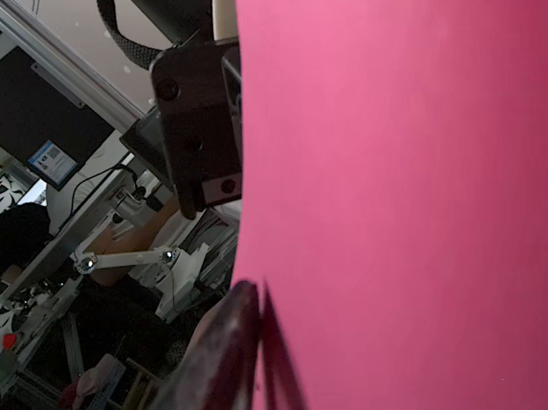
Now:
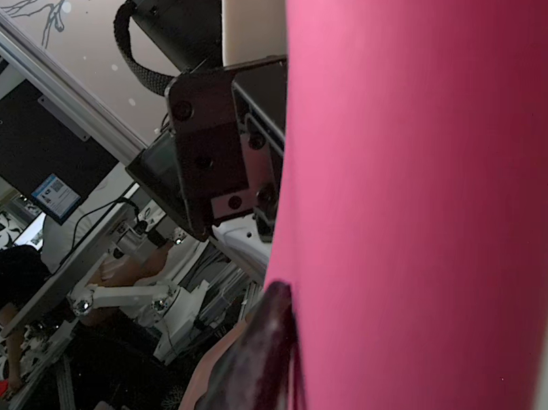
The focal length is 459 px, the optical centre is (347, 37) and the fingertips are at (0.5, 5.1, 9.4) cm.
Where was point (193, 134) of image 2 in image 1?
[180, 114]
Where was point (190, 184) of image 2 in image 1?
[178, 168]
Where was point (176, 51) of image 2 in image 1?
[166, 22]
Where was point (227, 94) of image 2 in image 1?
[217, 72]
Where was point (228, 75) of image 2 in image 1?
[218, 51]
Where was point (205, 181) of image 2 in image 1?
[195, 164]
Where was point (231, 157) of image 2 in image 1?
[223, 139]
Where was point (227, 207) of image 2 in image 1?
[219, 191]
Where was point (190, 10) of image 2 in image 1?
out of view
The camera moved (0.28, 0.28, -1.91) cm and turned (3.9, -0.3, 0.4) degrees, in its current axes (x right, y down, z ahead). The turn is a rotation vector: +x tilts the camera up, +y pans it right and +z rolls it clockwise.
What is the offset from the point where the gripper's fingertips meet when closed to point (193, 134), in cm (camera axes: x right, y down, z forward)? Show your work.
Match in image 1: (180, 114)
Lens distortion: small, but non-square pixels can throw off triangulation
Estimated depth: about 18.9 cm
Right of the camera: about -6.4 cm
Down from the camera: about 3.7 cm
Offset = (right, down, depth) - fingertips = (-6.4, 3.7, 18.9) - (0.5, 5.1, 9.4) = (-6.9, -1.4, 9.5) cm
Is that point where the fingertips would close? no
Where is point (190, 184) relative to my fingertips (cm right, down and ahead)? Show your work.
Match in image 1: (178, 168)
Lens distortion: small, but non-square pixels can throw off triangulation
Estimated depth: about 19.3 cm
Right of the camera: about -6.6 cm
Down from the camera: about 5.8 cm
Offset = (right, down, depth) - fingertips = (-6.6, 5.8, 19.3) - (0.5, 5.1, 9.4) = (-7.1, 0.7, 9.9) cm
Is that point where the fingertips would close? no
